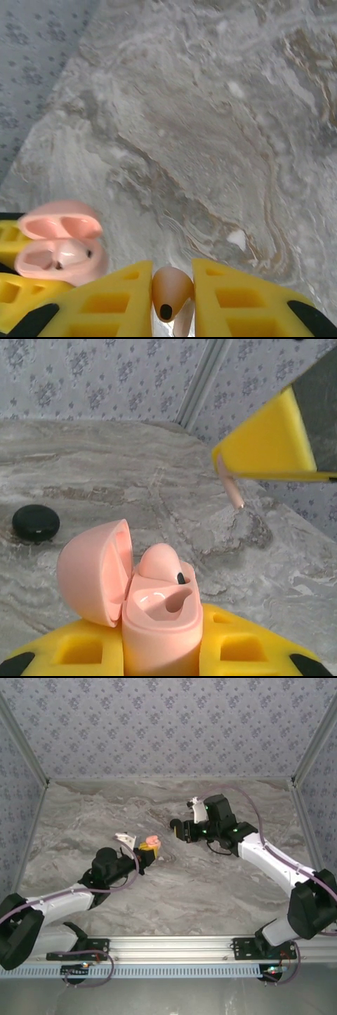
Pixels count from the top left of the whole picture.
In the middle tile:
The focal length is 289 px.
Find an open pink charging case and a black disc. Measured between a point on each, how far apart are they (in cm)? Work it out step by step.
Open pink charging case: at (160, 625), depth ≈ 6.5 cm
Black disc: at (34, 522), depth ≈ 30.9 cm
Offset across the image ≈ 13.3 cm
Depth offset = 30.9 − 6.5 = 24.4 cm
Straight-line distance = √(offset across the image² + depth offset²) = √(13.3² + 24.4²) = 27.8 cm
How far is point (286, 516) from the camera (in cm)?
60.0
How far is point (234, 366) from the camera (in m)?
0.736
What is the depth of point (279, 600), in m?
0.388
